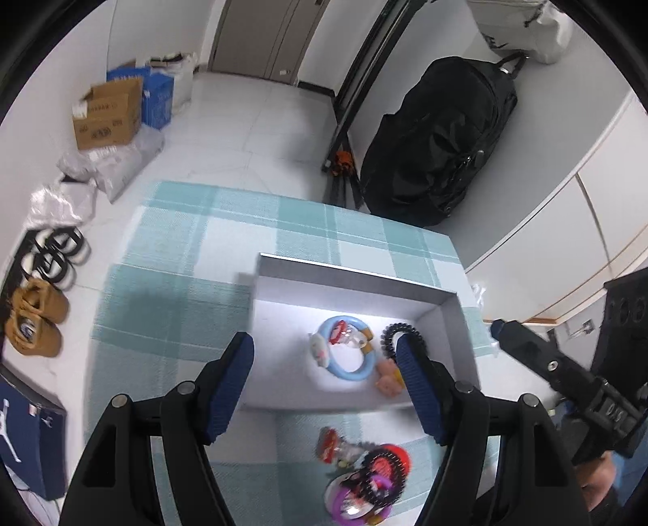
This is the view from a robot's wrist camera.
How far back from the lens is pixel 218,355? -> 17.0 centimeters
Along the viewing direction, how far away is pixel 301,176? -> 102.7 centimeters
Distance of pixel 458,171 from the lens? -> 39.0 centimeters
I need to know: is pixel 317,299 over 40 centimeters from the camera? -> Nope
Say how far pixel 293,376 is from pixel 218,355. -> 5.9 centimeters
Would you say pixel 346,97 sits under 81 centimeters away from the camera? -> Nope
